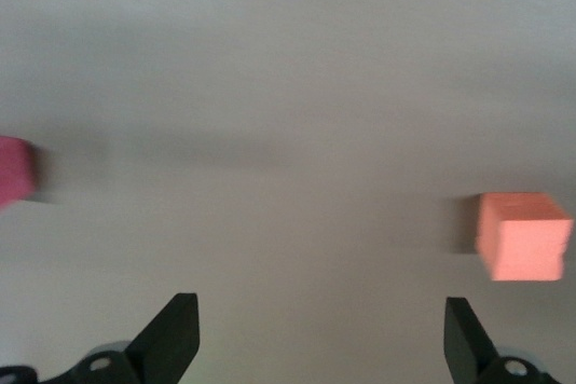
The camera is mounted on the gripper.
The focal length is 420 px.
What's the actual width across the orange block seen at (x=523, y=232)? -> The real-world width of the orange block seen at (x=523, y=232) is close to 83 mm.
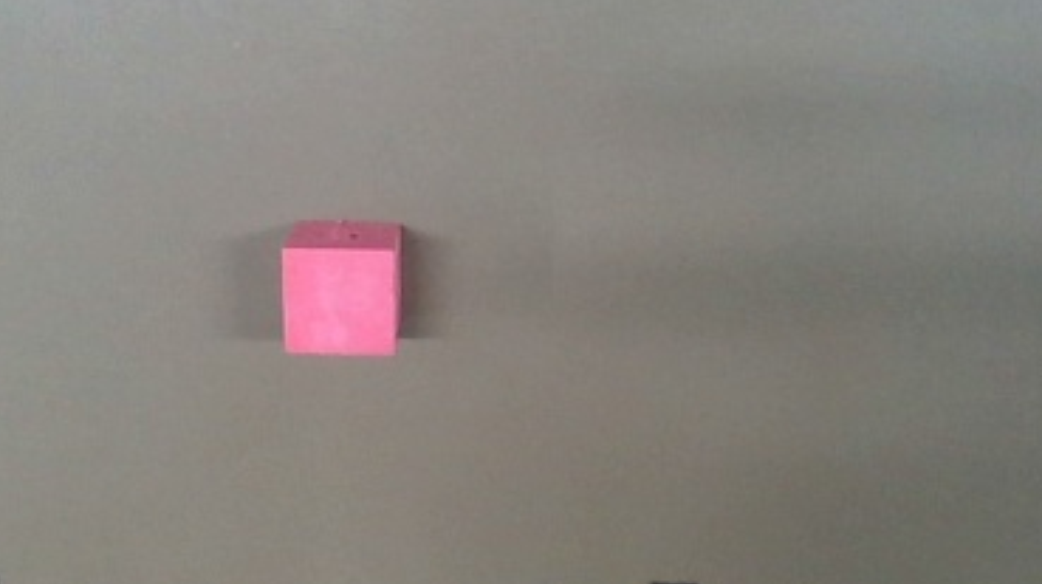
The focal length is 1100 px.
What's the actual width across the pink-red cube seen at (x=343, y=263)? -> The real-world width of the pink-red cube seen at (x=343, y=263) is close to 62 mm.
